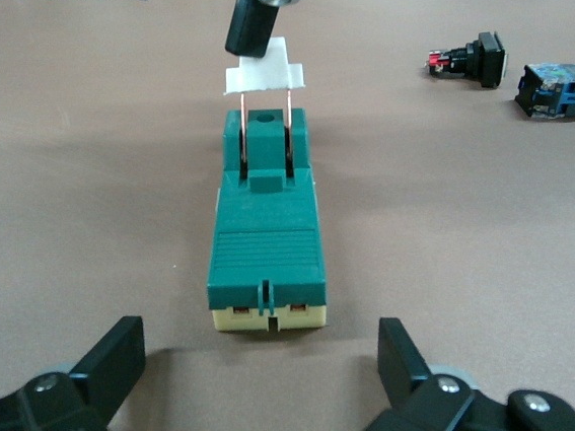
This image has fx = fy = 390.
**does the raised white lever at (264,77) fall within 30 cm of gripper tips
Write 1 for yes and 0 for no.**
1

